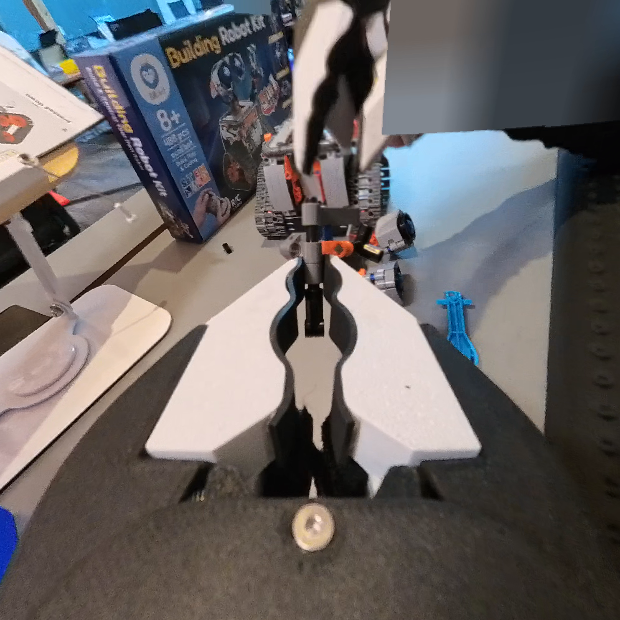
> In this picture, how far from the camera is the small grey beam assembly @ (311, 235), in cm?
14.0
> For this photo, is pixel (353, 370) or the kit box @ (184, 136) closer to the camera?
pixel (353, 370)
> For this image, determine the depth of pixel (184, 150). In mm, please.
400
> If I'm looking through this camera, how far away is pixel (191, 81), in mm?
384
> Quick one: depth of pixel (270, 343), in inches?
3.5
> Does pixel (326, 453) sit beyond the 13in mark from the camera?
no
